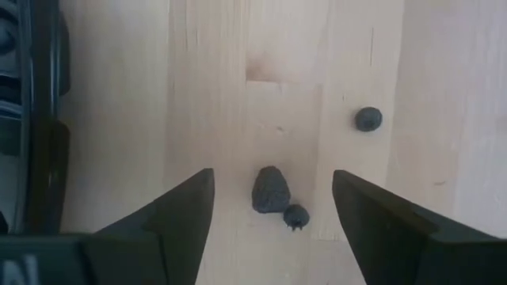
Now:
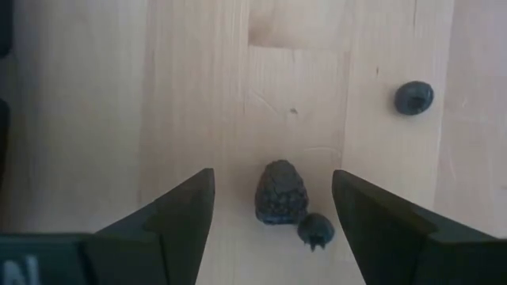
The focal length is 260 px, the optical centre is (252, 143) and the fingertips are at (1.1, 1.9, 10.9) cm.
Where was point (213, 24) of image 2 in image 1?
[219, 64]
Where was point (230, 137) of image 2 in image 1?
[232, 149]
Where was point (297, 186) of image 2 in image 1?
[282, 184]
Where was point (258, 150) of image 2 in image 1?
[254, 158]
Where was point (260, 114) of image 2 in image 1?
[255, 131]
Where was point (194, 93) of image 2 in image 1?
[205, 116]
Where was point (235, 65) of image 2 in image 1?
[236, 95]
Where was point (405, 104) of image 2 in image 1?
[362, 124]
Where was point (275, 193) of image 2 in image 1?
[266, 190]
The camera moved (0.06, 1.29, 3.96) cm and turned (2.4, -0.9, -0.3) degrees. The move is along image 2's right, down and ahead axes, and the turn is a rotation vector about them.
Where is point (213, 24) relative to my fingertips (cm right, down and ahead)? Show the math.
In image 1: (219, 64)
Lens distortion: small
Corrected for the turn = (219, 64) rotated by (-2.4, 0.9, 0.3) degrees = (224, 76)
Parallax in y = 76 - 24 = 52 px
Pixels from centre = 76 - 143 = -67 px
Depth = (focal length × move down - pixels from centre × move ahead) / parallax = (260 × 1.29 - (-67) × 3.96) / 52 = (335.4 - (-265.32)) / 52 = 600.72 / 52 = 11.6 cm
Right of the camera = (x - centre x) × depth / focal length = (213 - 252) × 11.6 / 260 = -1.7 cm
Down from the camera = (y - centre y) × depth / focal length = (24 - 143) × 11.6 / 260 = -5.3 cm
From the fingertips = (right, down, depth) - fingertips = (-1.7, -5.3, 11.6) - (1.1, 1.9, 10.9) = (-2.8, -7.2, 0.7) cm
Is that point where the fingertips would close? no
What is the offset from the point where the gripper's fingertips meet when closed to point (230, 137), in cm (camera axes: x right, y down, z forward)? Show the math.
In image 1: (232, 149)
Lens distortion: small
Corrected for the turn = (232, 149) rotated by (-2.4, 0.9, 0.3) degrees = (236, 160)
Parallax in y = 160 - 137 = 23 px
Pixels from centre = 160 - 143 = 17 px
Depth = (focal length × move down - pixels from centre × move ahead) / parallax = (260 × 1.29 - 17 × 3.96) / 23 = (335.4 - 67.32) / 23 = 268.08 / 23 = 11.7 cm
Right of the camera = (x - centre x) × depth / focal length = (230 - 252) × 11.7 / 260 = -1.0 cm
Down from the camera = (y - centre y) × depth / focal length = (137 - 143) × 11.7 / 260 = -0.3 cm
From the fingertips = (right, down, depth) - fingertips = (-1.0, -0.3, 11.7) - (1.1, 1.9, 10.9) = (-2.1, -2.2, 0.8) cm
Is that point where the fingertips would close? maybe
